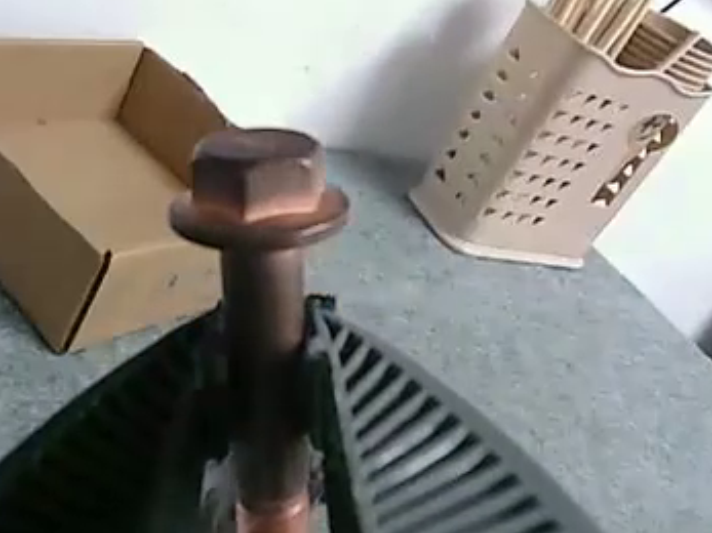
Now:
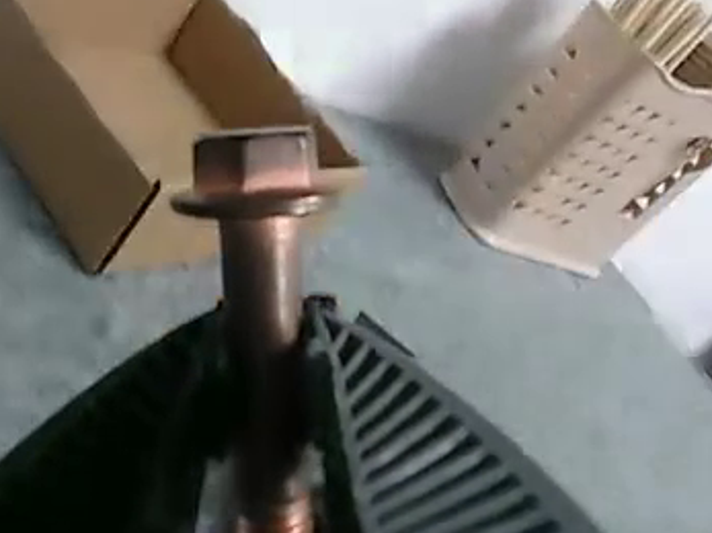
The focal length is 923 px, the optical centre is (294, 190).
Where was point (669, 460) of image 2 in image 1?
[677, 441]
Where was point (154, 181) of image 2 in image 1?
[105, 252]
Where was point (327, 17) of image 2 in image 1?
[270, 58]
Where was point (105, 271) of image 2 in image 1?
[71, 349]
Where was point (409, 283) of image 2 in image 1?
[389, 307]
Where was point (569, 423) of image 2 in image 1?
[569, 421]
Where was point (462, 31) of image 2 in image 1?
[407, 50]
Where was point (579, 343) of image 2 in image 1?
[571, 338]
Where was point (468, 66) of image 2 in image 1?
[420, 82]
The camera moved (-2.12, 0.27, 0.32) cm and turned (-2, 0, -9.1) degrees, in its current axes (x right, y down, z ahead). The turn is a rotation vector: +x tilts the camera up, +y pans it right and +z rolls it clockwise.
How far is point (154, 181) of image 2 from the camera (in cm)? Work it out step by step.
In image 1: (105, 252)
Lens distortion: small
Without the rotation = (105, 252) rotated by (2, 0, 9.1) degrees = (100, 189)
Shift in x = 100 − 154 = -54 px
Pixels from centre = 100 − 294 = -194 px
Depth = (focal length × move right − pixels from centre × move ahead) / shift = (923 × (-2.12) − (-194) × 0.32) / (-54) = (-1956.76 − (-62.08)) / (-54) = -1894.68 / (-54) = 35.1 cm
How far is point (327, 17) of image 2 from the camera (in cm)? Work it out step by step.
In image 1: (270, 58)
Lens distortion: small
Without the rotation = (270, 58) rotated by (2, 0, 9.1) degrees = (294, 23)
Shift in x = 294 − 327 = -33 px
Pixels from centre = 294 − 294 = 0 px
Depth = (focal length × move right − pixels from centre × move ahead) / shift = (923 × (-2.12) − 0 × 0.32) / (-33) = (-1956.76 − 0) / (-33) = -1956.76 / (-33) = 59.3 cm
